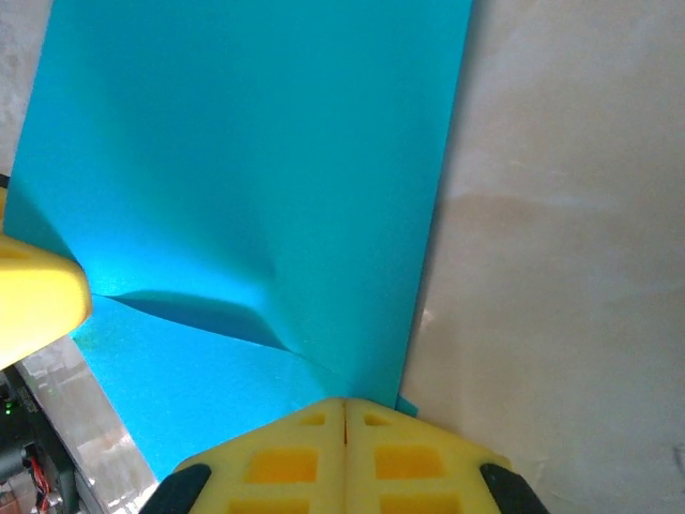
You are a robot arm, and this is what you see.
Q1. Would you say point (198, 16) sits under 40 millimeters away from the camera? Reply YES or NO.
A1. NO

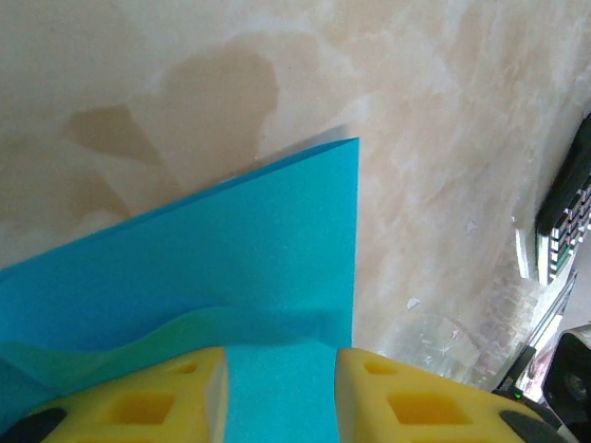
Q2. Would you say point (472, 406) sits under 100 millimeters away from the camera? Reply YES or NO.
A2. YES

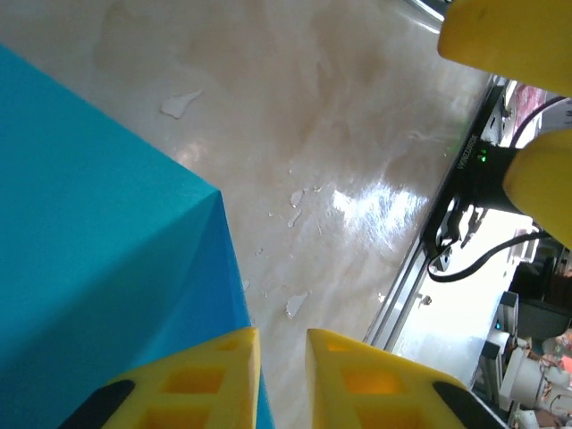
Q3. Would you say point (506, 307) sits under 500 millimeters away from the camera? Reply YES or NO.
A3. NO

